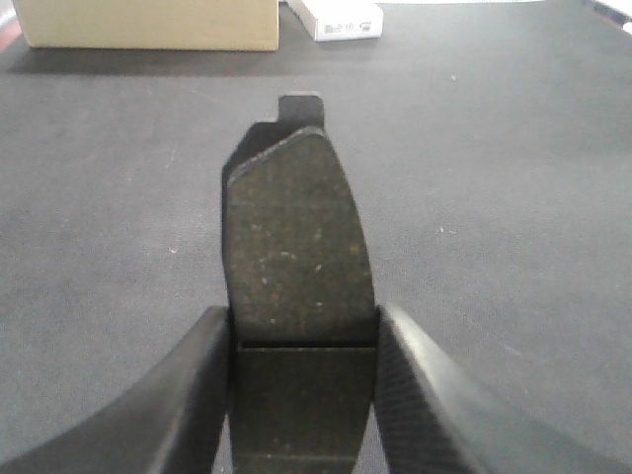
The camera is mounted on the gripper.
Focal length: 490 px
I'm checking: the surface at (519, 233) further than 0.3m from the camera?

yes

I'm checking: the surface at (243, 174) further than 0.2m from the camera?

no

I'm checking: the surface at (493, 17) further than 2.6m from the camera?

no

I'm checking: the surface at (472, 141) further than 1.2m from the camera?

no

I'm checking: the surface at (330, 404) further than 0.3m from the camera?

no

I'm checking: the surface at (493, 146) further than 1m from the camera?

no

